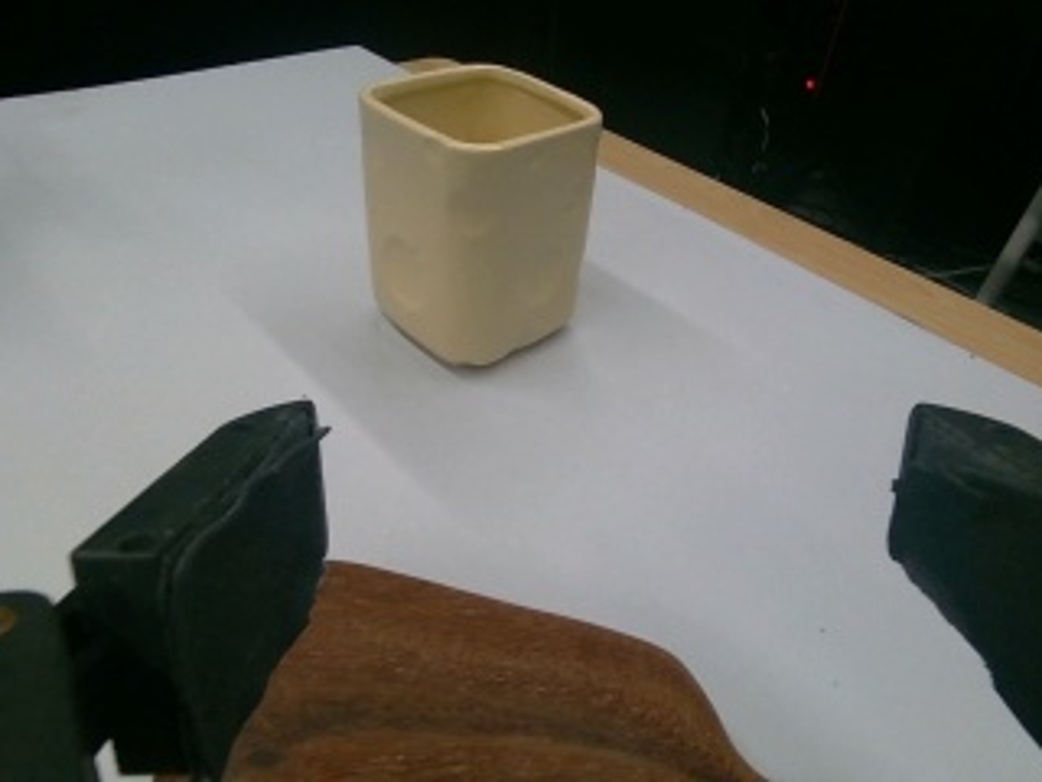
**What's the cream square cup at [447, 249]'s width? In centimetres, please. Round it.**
9 centimetres

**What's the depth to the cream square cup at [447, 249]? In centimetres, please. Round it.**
28 centimetres

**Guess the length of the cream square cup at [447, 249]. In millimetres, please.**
136 millimetres

